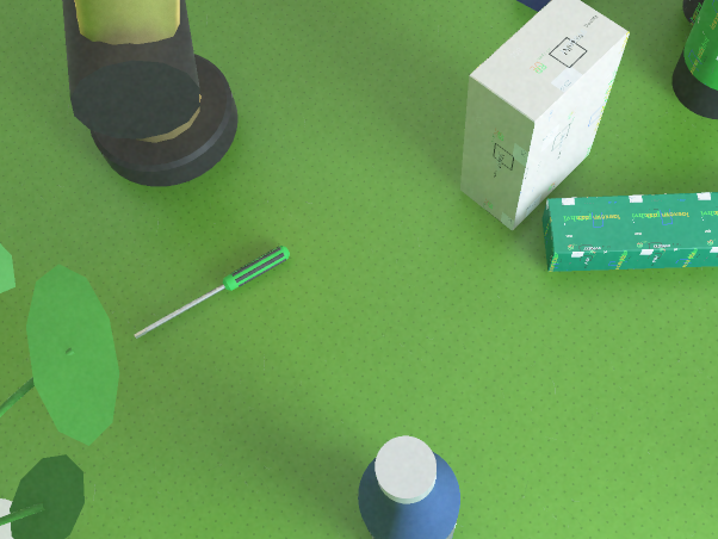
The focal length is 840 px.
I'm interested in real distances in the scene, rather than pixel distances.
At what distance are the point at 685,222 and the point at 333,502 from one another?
349 millimetres

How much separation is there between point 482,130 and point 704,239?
0.197 metres

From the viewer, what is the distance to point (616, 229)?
667mm

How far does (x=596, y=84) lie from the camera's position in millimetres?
610

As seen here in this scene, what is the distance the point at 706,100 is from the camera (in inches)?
28.56

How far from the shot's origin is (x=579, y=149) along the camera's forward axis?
2.293 ft

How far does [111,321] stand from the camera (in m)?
0.706

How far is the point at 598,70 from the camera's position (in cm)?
59.1

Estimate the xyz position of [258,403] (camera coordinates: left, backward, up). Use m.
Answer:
(0.080, -0.669, -0.106)

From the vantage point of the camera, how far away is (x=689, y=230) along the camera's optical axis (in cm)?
66.2

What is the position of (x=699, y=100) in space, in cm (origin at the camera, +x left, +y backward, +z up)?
(-29.6, -73.1, 14.7)

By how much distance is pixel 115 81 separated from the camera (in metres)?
0.626

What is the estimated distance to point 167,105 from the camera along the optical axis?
26.17 inches

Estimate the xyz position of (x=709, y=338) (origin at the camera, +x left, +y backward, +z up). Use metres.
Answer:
(-0.274, -0.665, -0.054)
